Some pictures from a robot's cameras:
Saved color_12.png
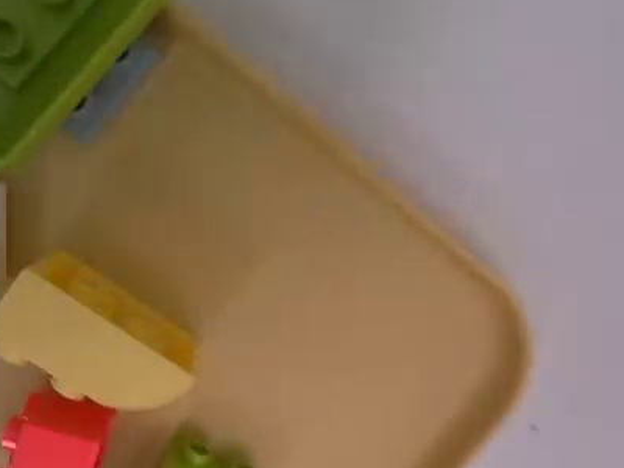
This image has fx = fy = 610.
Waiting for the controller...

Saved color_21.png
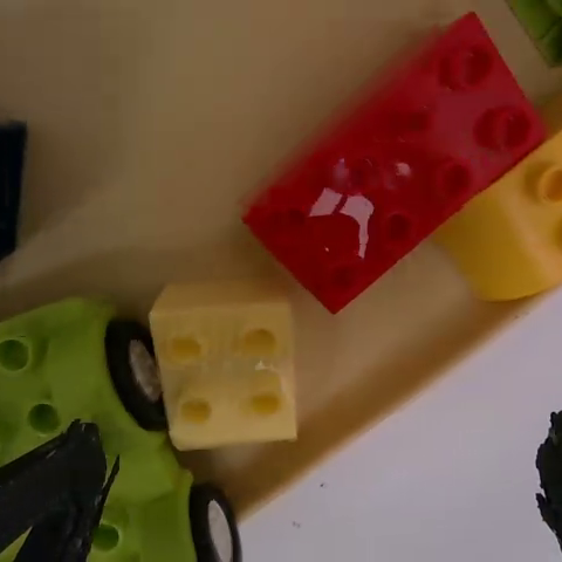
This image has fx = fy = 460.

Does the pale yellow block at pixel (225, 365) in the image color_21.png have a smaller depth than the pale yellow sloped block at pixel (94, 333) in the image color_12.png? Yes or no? yes
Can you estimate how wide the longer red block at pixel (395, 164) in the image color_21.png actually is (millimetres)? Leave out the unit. 31
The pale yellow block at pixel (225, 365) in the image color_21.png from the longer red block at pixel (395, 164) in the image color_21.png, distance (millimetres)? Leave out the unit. 61
